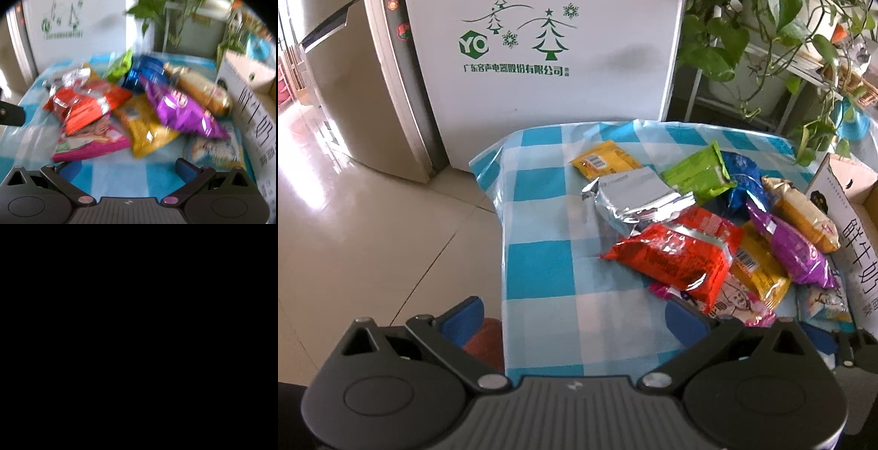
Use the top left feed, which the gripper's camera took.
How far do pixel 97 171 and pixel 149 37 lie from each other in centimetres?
53.9

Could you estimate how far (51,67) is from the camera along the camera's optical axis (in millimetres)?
348

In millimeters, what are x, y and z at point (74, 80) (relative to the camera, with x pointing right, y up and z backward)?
(-84, 43, -181)

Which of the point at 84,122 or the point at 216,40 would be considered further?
the point at 216,40

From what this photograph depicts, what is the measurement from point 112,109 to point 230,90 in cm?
19.4

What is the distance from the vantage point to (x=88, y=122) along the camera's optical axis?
14.8 cm

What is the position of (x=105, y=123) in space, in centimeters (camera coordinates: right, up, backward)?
(-3.5, -1.2, -15.4)

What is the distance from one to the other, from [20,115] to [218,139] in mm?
208

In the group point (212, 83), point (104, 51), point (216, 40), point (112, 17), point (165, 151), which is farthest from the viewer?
point (216, 40)

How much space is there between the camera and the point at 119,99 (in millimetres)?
178

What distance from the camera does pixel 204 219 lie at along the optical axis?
38 mm

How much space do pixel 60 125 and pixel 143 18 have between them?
26.2cm

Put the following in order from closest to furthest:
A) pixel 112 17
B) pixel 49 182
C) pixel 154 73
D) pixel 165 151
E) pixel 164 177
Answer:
1. pixel 49 182
2. pixel 164 177
3. pixel 165 151
4. pixel 154 73
5. pixel 112 17

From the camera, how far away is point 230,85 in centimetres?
21.0

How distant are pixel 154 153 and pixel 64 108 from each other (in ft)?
0.379

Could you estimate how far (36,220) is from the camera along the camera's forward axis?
3.1 cm

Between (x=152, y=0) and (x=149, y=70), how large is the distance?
25.6 cm

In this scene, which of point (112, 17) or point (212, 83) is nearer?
point (212, 83)

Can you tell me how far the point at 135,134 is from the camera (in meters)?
0.161

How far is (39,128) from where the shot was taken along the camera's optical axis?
0.174 meters

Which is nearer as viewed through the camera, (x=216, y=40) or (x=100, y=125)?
(x=100, y=125)

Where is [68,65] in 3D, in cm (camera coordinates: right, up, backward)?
(-18.3, 12.7, -34.9)

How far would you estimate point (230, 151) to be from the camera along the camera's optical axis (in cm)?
14.1
